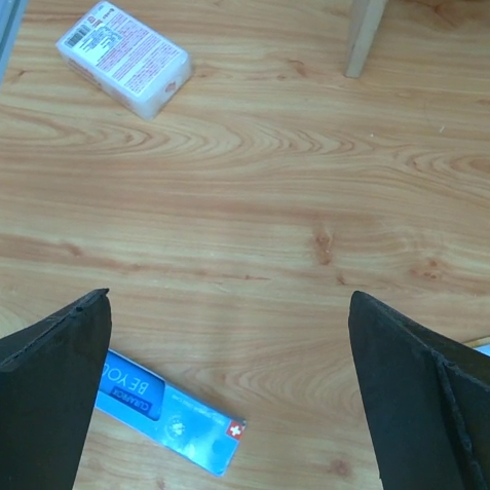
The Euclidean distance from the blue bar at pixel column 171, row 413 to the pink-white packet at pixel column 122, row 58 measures 307 millimeters.
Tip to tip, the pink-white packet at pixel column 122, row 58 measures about 113 millimeters.
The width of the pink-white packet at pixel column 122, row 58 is 73 millimeters.
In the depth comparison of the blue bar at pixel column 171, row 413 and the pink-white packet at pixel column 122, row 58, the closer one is the blue bar.
